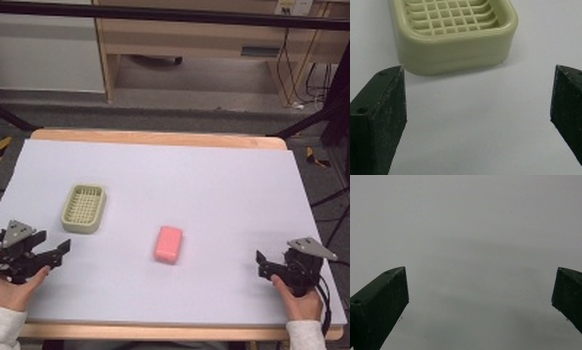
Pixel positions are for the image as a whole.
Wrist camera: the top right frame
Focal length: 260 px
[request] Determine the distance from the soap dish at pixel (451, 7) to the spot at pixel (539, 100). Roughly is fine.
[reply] Approx. 4 inches
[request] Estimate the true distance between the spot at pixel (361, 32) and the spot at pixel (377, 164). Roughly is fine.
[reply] Approx. 6 inches
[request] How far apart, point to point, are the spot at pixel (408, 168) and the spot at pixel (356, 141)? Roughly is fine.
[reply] Approx. 3 inches
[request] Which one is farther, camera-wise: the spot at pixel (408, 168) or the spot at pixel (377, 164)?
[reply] The spot at pixel (408, 168)
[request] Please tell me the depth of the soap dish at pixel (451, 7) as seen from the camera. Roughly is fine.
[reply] Approx. 8 inches
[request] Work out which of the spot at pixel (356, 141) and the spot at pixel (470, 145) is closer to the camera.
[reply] The spot at pixel (356, 141)
